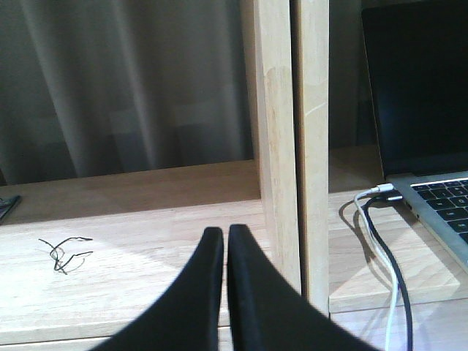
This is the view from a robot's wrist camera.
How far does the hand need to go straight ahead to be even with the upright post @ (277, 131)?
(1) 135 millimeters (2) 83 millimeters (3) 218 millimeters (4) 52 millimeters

(1)

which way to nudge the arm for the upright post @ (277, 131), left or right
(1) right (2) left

(1)

